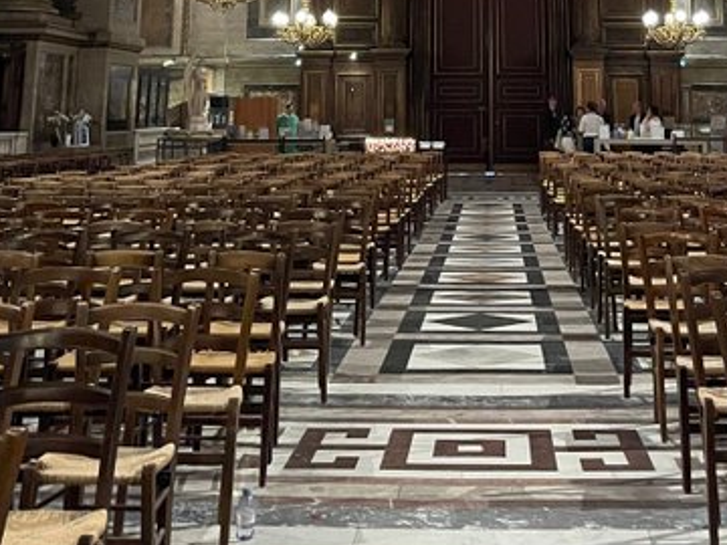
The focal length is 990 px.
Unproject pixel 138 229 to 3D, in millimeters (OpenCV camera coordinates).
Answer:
(-1682, -326, 7610)

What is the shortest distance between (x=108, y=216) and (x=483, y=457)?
504cm

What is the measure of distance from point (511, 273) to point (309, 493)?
332 inches

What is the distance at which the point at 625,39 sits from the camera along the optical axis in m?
29.4

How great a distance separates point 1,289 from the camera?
6.76 m

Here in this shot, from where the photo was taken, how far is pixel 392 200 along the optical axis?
13.5 metres

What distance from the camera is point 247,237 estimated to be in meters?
7.28

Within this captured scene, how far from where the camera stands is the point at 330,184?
12585 mm

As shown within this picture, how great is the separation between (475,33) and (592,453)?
2749cm

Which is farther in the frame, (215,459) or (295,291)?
(295,291)

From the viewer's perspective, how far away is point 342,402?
6857 mm

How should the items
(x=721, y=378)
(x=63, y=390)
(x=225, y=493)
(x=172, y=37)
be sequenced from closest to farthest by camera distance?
(x=63, y=390)
(x=225, y=493)
(x=721, y=378)
(x=172, y=37)

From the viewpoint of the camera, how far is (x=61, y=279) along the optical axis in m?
5.44

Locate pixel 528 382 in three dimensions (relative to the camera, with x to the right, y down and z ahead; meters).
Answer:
(1.23, 0.82, 7.31)

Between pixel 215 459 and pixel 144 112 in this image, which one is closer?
pixel 215 459

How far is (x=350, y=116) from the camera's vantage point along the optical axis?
98.7 feet

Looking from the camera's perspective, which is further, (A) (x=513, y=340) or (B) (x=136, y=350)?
(A) (x=513, y=340)

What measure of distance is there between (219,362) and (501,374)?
2876mm

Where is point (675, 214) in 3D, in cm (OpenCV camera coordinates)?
(273, -50, 844)

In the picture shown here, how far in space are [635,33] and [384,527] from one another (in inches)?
1083

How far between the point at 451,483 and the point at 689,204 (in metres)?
5.21

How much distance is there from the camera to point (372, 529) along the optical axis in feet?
14.7

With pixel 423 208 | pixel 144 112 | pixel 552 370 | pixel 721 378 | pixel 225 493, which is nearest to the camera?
pixel 225 493
